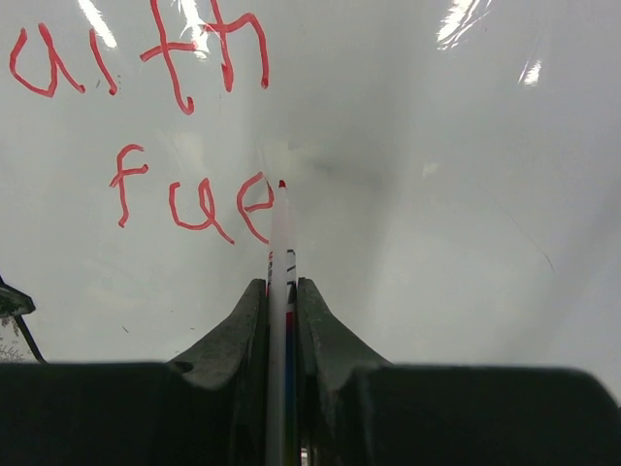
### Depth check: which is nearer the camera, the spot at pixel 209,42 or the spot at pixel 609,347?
spot at pixel 209,42

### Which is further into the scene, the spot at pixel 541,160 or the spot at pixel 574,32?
spot at pixel 541,160

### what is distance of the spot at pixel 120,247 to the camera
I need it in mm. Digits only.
236

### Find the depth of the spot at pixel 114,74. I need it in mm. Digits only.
180

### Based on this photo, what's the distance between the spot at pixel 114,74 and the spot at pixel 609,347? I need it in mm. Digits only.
309

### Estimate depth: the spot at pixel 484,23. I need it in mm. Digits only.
163

